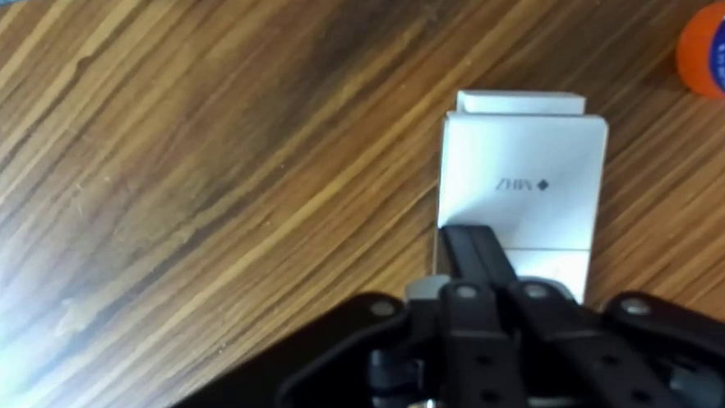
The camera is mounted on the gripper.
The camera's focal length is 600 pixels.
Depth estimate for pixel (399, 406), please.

The depth of pixel (399, 406) is 124 millimetres.

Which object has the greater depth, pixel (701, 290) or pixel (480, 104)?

Of pixel (701, 290) and pixel (480, 104), the camera is farther from pixel (701, 290).

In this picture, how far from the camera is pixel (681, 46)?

In camera coordinates, pixel (681, 46) has a depth of 168 millimetres.

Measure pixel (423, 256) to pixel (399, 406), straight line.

The distance from pixel (423, 256) to pixel (399, 406) is 69 millimetres.

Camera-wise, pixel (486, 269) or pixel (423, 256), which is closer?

Between pixel (486, 269) and pixel (423, 256), the one that comes first in depth is pixel (486, 269).

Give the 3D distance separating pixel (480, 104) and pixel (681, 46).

A straight line from pixel (480, 104) to pixel (681, 46) would be 58 millimetres long.

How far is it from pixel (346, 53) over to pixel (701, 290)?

A straight line from pixel (346, 53) to pixel (701, 290) would be 134 millimetres long.

